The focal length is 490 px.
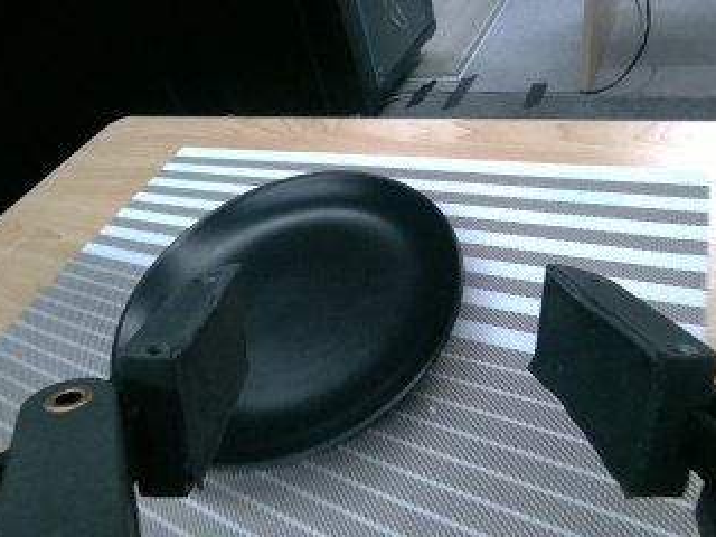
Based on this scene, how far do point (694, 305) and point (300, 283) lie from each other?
0.212 m

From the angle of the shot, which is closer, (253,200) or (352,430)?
(352,430)

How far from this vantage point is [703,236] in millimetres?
258

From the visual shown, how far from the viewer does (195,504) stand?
9.28 inches

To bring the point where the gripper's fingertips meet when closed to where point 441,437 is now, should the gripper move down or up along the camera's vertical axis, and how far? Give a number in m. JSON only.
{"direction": "down", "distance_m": 0.070}

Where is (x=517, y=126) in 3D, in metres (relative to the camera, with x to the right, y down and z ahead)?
(0.120, -0.107, 0.366)

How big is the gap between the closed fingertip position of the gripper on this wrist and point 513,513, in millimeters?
136

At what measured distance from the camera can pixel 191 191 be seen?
0.436 metres

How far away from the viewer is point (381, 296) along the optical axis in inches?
11.06

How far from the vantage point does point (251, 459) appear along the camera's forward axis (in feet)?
0.719

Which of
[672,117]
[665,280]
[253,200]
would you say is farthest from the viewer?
[672,117]

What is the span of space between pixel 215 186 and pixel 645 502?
375mm

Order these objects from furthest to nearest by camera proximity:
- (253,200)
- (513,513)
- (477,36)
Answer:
(477,36) > (253,200) > (513,513)

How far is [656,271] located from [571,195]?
2.89 inches

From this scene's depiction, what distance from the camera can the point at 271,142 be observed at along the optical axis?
0.455m

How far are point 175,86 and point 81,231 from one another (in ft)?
3.637

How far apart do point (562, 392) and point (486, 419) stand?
0.141 m

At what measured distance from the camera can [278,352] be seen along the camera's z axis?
277 millimetres

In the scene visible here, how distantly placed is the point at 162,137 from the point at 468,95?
1.359m

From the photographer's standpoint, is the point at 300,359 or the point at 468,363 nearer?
the point at 468,363

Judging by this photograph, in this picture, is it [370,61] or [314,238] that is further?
[370,61]

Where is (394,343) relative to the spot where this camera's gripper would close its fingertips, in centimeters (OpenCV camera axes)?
(1.2, 3.1, 14.2)

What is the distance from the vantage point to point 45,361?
337 millimetres

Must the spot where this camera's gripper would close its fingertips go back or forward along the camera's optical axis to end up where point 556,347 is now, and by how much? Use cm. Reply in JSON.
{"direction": "back", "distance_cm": 1.7}

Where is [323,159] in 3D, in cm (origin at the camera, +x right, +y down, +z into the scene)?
(-2.9, -9.2, 41.1)

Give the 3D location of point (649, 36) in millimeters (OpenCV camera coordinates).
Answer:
(954, -757, 1590)

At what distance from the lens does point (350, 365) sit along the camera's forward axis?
0.256 m
